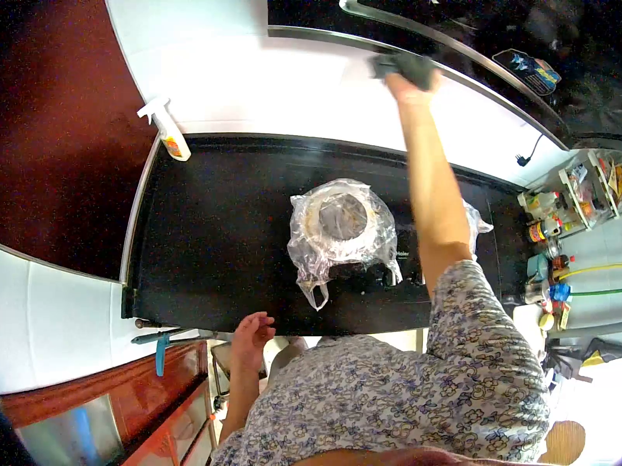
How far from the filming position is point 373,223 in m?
0.689

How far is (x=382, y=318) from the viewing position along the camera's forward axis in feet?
2.131

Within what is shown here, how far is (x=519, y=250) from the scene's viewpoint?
781 mm

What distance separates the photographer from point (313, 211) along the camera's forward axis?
2.144 feet

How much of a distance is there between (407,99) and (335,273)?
0.489 meters

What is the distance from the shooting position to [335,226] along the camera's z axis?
2.074 feet

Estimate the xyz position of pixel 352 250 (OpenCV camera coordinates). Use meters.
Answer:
(0.114, 0.048, 0.652)

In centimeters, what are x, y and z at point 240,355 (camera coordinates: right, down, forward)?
(-13.5, 22.6, 38.9)

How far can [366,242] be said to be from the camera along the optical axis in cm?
66.9

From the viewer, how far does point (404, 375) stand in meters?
0.201

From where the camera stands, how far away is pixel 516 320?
0.652 metres

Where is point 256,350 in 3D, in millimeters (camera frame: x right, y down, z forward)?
(-109, 228, 419)

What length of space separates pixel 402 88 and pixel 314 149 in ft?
1.590

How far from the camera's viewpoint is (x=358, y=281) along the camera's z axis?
66.2 cm

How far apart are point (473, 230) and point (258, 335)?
75.9cm
